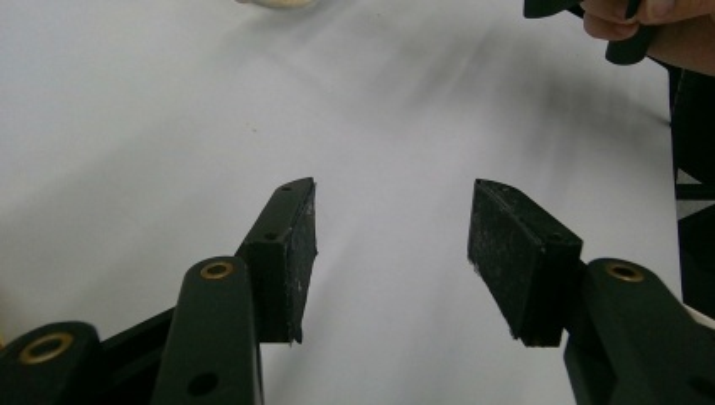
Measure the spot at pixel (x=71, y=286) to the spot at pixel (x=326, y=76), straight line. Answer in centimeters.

It comes to 17.4 centimeters.

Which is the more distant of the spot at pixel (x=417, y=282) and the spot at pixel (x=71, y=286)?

It's the spot at pixel (x=417, y=282).

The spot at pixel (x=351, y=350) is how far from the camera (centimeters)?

I'd estimate 15.7 centimeters.

